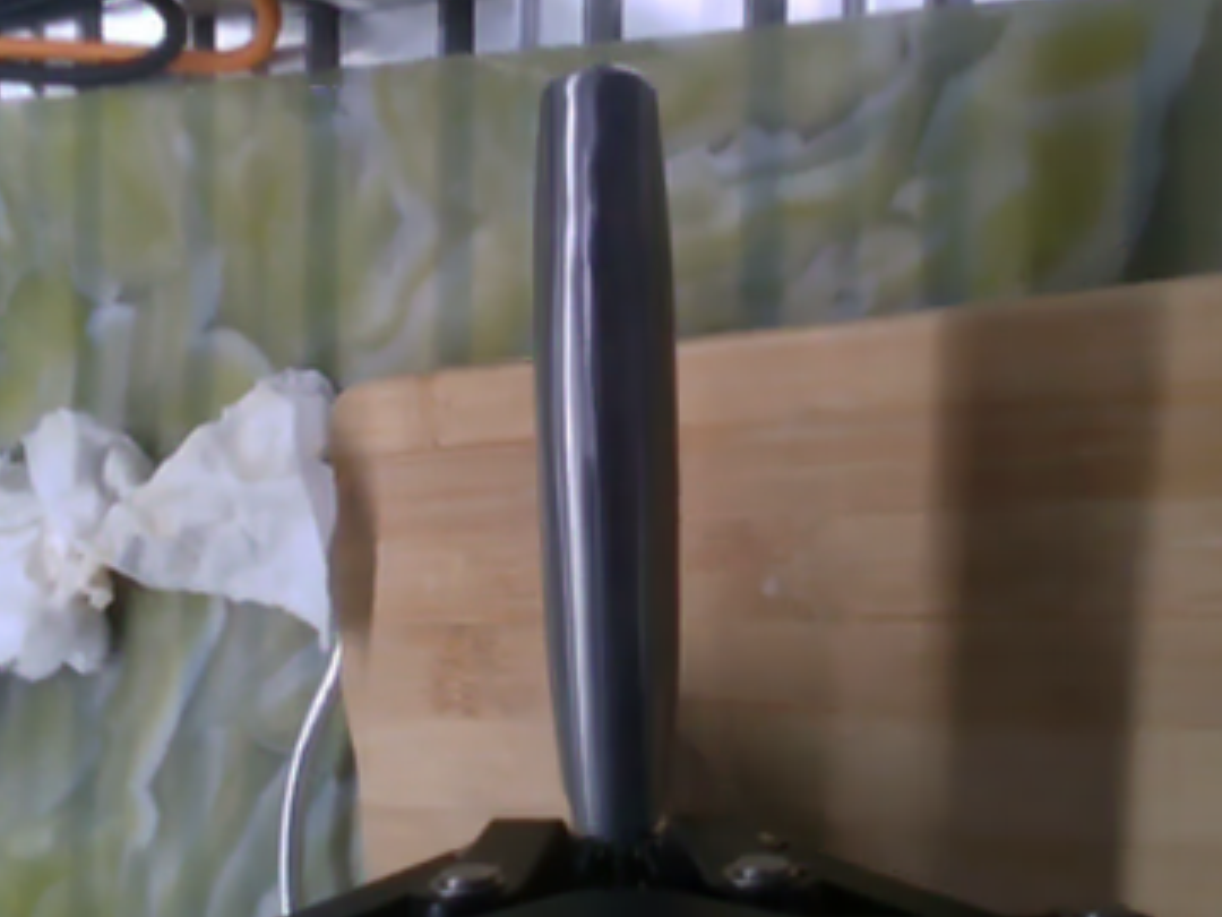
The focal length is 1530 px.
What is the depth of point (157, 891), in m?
0.405
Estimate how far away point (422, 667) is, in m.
0.343
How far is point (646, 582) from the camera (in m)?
0.155
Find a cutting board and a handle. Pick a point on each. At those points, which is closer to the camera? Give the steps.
Cutting board: at (1199, 568), depth ≈ 26.6 cm
Handle: at (605, 310), depth ≈ 15.2 cm
Comparison: 15.2 < 26.6
Closer: handle
